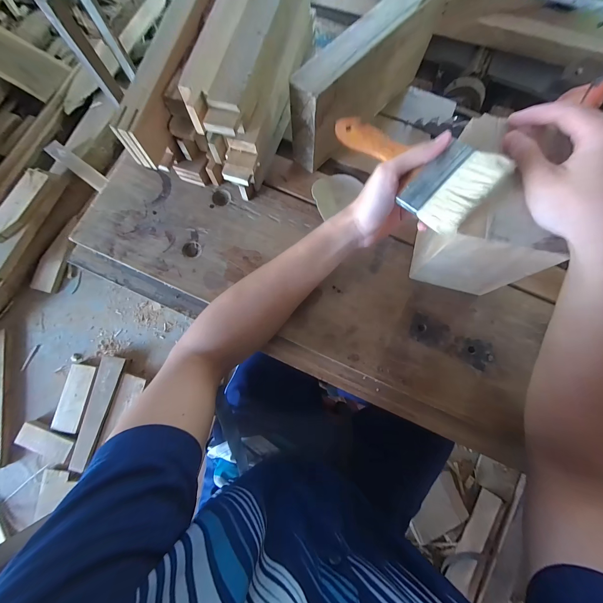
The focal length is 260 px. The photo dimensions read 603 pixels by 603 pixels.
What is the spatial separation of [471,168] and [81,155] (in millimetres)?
1863

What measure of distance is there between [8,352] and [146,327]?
28.76 inches

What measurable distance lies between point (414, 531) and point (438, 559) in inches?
5.33

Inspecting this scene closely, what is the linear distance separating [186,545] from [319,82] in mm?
433

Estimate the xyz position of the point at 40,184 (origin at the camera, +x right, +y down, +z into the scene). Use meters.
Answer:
(-1.215, -0.544, 1.222)

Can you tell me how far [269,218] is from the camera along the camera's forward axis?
404mm

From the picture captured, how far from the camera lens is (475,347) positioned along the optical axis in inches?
14.38

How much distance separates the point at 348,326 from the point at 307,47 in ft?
1.482

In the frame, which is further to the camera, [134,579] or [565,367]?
[565,367]

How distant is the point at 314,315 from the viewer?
37.4cm

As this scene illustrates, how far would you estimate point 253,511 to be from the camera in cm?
22.2

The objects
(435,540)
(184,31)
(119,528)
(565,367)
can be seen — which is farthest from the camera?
(435,540)

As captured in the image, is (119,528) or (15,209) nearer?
(119,528)

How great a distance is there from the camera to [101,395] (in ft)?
3.789

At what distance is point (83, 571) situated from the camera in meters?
0.142

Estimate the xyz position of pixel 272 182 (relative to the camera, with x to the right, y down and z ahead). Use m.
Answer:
(-0.047, -0.189, 0.418)

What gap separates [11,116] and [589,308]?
235.0cm

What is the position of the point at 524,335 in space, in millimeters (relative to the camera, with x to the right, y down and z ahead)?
(310, 48, 365)

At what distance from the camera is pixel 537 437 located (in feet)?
0.932

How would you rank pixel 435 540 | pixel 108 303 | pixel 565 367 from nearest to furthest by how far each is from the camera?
pixel 565 367, pixel 435 540, pixel 108 303

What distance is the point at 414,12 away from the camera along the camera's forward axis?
0.326 meters

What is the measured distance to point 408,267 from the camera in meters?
0.385

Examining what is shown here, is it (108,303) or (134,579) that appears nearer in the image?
(134,579)
